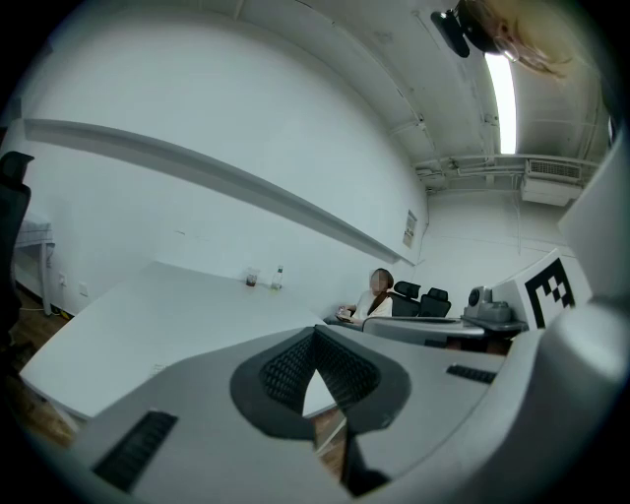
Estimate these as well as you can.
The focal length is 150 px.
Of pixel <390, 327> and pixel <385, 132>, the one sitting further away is pixel <385, 132>.
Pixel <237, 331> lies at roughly 46 cm from the camera.
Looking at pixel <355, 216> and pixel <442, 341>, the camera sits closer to pixel <442, 341>.
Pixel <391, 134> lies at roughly 157 cm from the camera.
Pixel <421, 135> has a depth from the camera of 149 cm.
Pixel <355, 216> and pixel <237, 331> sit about 134 cm from each other.
